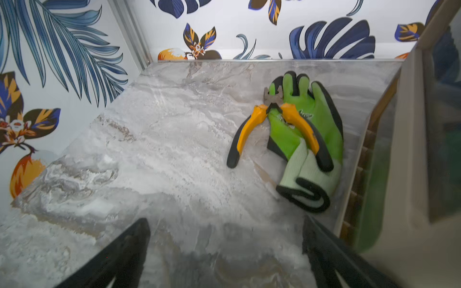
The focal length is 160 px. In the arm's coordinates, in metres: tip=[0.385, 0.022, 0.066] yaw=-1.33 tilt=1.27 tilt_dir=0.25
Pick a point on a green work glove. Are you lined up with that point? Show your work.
Green work glove: at (306, 186)
Going straight down, the gripper lands at: (230, 253)
Gap right in the picture ≈ 0.070 m
Gap up in the picture ≈ 0.042 m
Picture right, in the arm's axes = (cos(yaw), sin(yaw)) = (cos(-1.33), sin(-1.33)) = (0.238, -0.971)
Picture up, in the arm's axes = (-sin(yaw), cos(yaw)) = (0.971, 0.238)
Move = gap right × picture right + gap up × picture up = 0.070 × (0.238, -0.971) + 0.042 × (0.971, 0.238) = (0.057, -0.058) m
Goal = tip + move = (0.385, 0.022) + (0.057, -0.058) = (0.442, -0.036) m
Distance to move = √(0.057² + (-0.058)²) = 0.081 m
Lined up (within 0.02 m)? 0.081 ≥ 0.02, so no
